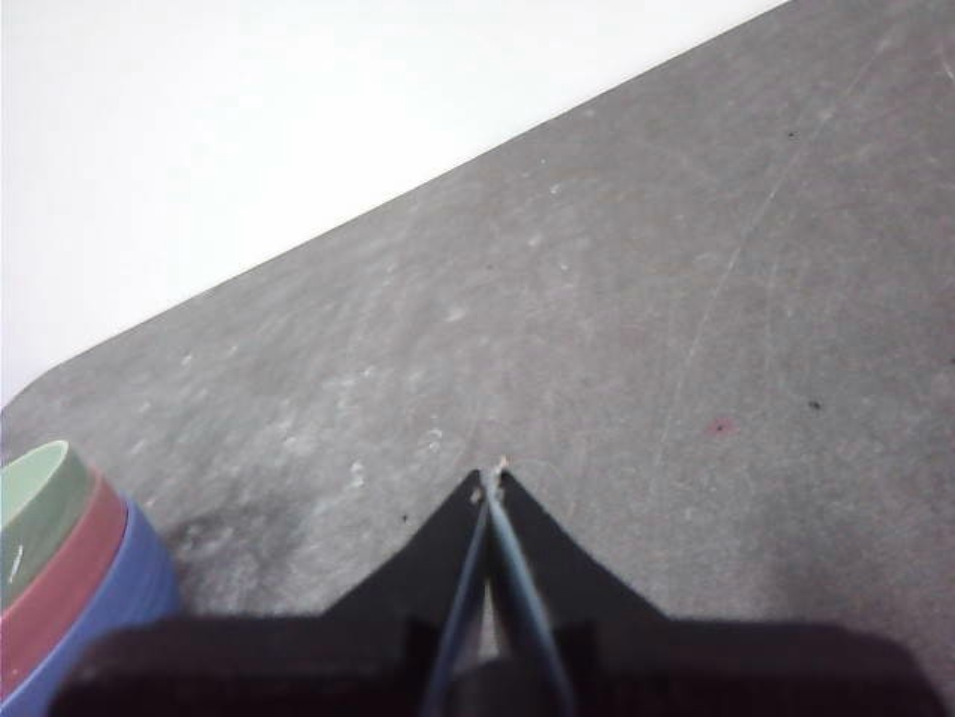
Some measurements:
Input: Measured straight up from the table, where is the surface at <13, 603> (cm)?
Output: 9.7
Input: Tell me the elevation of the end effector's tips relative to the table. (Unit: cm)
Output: 12.3
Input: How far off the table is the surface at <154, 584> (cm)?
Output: 4.5
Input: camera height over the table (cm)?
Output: 20.9
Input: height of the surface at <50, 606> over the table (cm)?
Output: 8.4
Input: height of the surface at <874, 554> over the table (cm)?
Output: 0.0
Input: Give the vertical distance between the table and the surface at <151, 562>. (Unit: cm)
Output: 5.2
